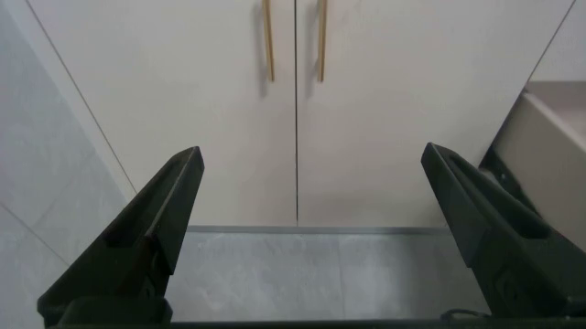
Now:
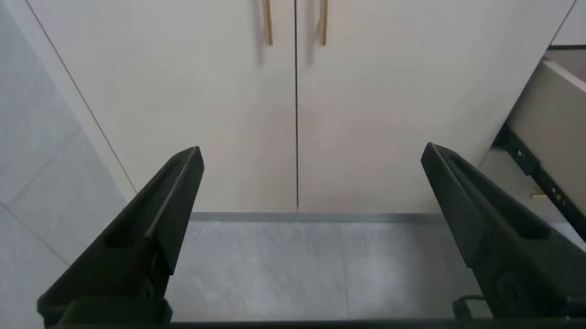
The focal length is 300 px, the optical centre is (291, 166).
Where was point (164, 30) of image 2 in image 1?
[174, 66]
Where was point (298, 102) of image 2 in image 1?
[297, 128]
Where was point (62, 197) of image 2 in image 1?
[78, 216]
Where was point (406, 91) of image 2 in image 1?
[398, 119]
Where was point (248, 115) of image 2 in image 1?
[251, 139]
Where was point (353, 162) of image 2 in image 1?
[350, 181]
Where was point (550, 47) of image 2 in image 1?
[530, 80]
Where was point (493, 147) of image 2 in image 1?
[481, 166]
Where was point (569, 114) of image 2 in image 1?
[545, 144]
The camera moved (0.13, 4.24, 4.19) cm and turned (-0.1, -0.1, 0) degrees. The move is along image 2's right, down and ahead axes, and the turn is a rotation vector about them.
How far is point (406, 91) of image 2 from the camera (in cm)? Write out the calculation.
In image 1: (398, 119)
Lens distortion: small
Corrected for the turn = (398, 119) rotated by (0.1, 0.1, 0) degrees = (399, 118)
Disparity in y = 118 - 91 = 27 px
Pixels from centre = 118 - 166 = -48 px
Depth = (focal length × move down - pixels from centre × move ahead) / disparity = (300 × 4.24 - (-48) × 4.19) / 27 = (1272 - (-201.12)) / 27 = 1473.12 / 27 = 54.6 cm
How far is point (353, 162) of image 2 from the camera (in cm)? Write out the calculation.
In image 1: (350, 181)
Lens distortion: small
Corrected for the turn = (350, 181) rotated by (0.1, 0.1, 0) degrees = (351, 180)
Disparity in y = 180 - 162 = 18 px
Pixels from centre = 180 - 166 = 14 px
Depth = (focal length × move down - pixels from centre × move ahead) / disparity = (300 × 4.24 - 14 × 4.19) / 18 = (1272 - 58.66) / 18 = 1213.34 / 18 = 67.4 cm
